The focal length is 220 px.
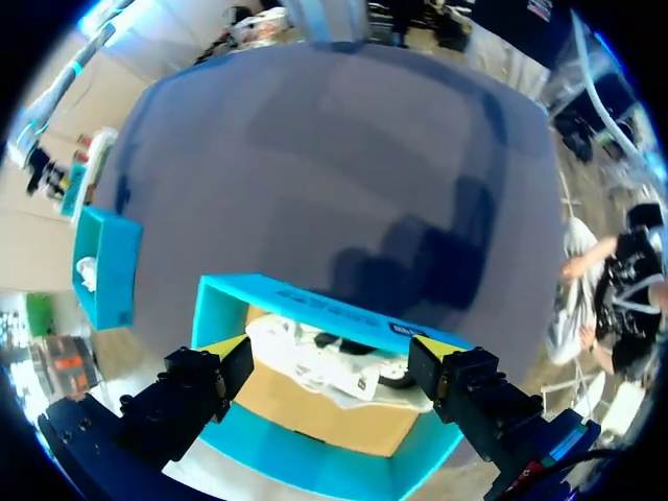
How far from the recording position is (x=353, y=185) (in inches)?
14.06

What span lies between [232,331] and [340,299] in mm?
189

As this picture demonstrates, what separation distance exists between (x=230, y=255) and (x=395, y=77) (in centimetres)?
51.8

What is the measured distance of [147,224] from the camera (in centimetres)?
43.8

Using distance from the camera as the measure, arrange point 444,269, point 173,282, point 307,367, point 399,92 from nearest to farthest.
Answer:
1. point 307,367
2. point 444,269
3. point 399,92
4. point 173,282

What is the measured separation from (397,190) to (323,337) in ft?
0.84

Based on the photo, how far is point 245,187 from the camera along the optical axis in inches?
15.32

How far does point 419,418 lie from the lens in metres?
0.30

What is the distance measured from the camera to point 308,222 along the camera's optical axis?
1.196ft

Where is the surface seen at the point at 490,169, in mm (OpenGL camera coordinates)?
(302, 165, -320)

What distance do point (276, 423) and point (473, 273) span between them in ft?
1.53

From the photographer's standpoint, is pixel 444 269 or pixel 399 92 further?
pixel 399 92

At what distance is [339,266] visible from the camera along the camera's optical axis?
35.1 cm

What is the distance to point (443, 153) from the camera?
336 millimetres

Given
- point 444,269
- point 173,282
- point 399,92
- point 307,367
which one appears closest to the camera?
point 307,367

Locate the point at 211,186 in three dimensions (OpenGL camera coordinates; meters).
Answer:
(-0.258, 0.148, -0.404)

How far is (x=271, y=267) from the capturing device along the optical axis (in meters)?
0.37

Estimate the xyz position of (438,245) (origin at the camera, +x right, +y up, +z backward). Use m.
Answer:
(0.173, 0.016, -0.329)

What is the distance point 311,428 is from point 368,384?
0.745 feet

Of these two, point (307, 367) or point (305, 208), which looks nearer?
point (307, 367)

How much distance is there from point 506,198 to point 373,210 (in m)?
0.27

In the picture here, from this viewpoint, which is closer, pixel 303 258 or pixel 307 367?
pixel 307 367

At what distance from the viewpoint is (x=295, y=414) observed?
1.107ft
